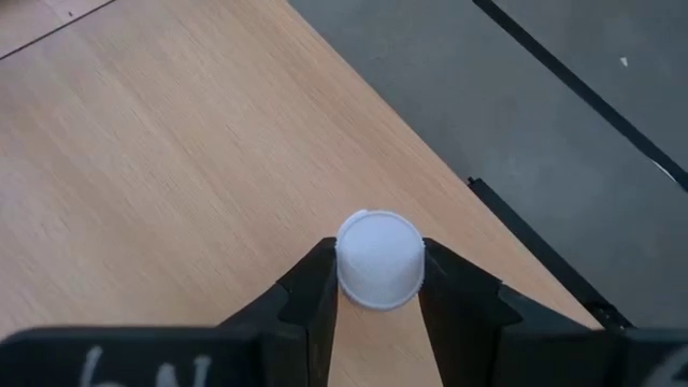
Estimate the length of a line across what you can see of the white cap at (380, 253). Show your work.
Physical span ≈ 2.6 cm
Opposite edges: (380, 211), (380, 310)
Span in the image = 310 - 211 = 99 px
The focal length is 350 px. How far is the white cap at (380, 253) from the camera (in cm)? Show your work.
Depth = focal length · physical span / span in the image = 350 · 2.6 / 99 = 9.2 cm
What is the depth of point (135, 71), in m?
0.15
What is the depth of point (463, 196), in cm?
16.0
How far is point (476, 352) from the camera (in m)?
0.07
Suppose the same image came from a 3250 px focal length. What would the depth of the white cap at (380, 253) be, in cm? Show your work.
Depth = focal length · physical span / span in the image = 3250 · 2.6 / 99 = 85.4 cm
